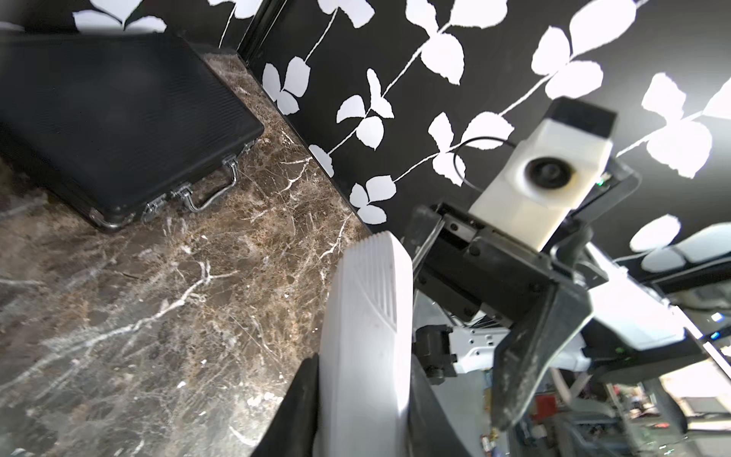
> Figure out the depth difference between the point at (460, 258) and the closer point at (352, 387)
3.8 inches
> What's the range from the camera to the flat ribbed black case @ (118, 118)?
12.4 inches
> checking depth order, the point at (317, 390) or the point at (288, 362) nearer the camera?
The point at (317, 390)
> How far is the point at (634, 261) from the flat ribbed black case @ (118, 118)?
38.7 inches
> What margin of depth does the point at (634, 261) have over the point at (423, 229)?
16.2 inches
